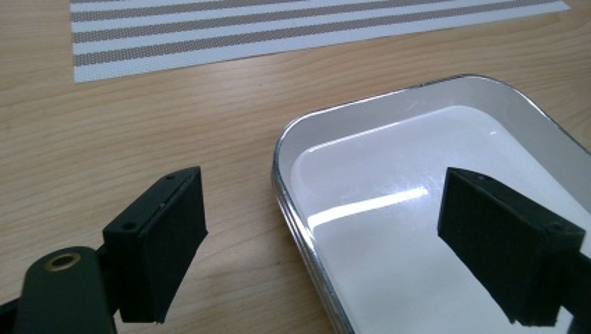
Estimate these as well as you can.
Less than 40 cm from the camera: is that where the point at x=208, y=38 is? Answer in JSON.
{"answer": true}
What is the distance between the camera and the point at x=251, y=29, in centimetres? Answer in JSON.
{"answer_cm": 22.1}
Is it the point at x=126, y=150 or the point at x=20, y=43 that's closer to the camera? Answer in JSON.
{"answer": "point at x=126, y=150"}
How far is the point at x=285, y=80 from the point at x=208, y=38, in centimetres? Answer in JSON.
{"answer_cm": 6.5}
Camera-to-point at x=285, y=80 range, in centimetres? Answer in JSON.
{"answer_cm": 19.7}
Depth of the point at x=272, y=75 from the viewer, in centimetres? Answer in JSON.
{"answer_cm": 19.7}
